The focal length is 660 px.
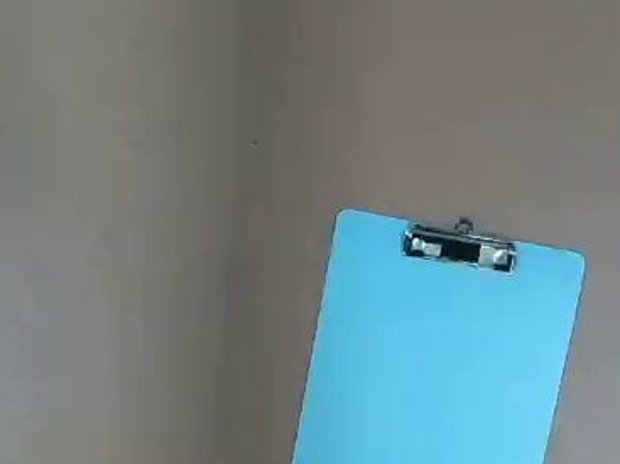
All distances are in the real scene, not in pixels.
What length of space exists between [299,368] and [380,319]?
84 mm

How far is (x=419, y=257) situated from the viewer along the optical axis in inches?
22.51

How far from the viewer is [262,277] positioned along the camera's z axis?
57.8 cm

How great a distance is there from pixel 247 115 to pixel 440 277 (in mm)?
220

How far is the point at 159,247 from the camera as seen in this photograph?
58.2 cm

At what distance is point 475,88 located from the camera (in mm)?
569

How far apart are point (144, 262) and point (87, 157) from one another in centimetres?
10.3

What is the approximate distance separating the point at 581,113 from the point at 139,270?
1.348 feet

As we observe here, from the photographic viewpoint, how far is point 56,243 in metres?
0.586

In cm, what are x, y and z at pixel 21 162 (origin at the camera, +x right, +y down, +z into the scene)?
(-25.1, -6.0, 58.7)

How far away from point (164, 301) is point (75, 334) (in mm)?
85

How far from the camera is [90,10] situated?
23.00 inches

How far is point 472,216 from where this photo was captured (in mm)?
569

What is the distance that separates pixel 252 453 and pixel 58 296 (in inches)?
8.71

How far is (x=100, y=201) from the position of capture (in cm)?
58.4

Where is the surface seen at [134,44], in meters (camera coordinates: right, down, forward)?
(-0.151, -0.161, 0.583)

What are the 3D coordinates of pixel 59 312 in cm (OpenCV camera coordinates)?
(-22.0, 7.2, 58.6)

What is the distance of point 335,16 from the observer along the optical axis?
574 mm
